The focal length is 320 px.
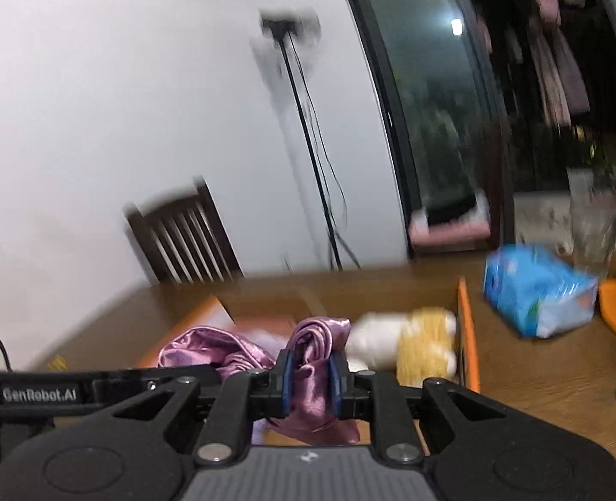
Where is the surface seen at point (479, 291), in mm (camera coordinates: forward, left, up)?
(405, -242, -54)

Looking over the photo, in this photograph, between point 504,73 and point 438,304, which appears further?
point 504,73

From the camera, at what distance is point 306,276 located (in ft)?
2.027

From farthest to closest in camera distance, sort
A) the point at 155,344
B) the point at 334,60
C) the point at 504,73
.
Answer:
1. the point at 504,73
2. the point at 334,60
3. the point at 155,344

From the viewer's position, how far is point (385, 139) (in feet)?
5.430

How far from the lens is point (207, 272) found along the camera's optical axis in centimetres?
113.1

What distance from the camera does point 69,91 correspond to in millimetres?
681

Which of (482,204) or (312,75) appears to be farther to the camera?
(312,75)

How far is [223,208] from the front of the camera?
1.337 m

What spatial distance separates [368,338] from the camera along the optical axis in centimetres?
30.8

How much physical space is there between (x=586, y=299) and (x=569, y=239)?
2.020 meters

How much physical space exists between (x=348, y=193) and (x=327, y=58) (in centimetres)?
79.9

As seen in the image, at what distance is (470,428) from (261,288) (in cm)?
57.6

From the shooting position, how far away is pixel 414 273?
20.07 inches

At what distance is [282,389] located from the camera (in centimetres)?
9.1

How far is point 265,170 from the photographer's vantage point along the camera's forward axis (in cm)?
165.8

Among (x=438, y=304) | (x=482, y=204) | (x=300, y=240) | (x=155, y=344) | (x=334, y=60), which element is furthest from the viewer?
(x=300, y=240)

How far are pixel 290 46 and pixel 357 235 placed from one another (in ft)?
3.827

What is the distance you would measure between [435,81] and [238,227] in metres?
1.346

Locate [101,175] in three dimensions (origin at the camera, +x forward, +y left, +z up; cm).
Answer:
(81.4, 62.5, 24.4)

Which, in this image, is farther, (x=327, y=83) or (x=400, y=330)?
(x=327, y=83)

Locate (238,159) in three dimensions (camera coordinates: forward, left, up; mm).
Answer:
(1458, 326, 437)

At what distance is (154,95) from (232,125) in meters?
0.477
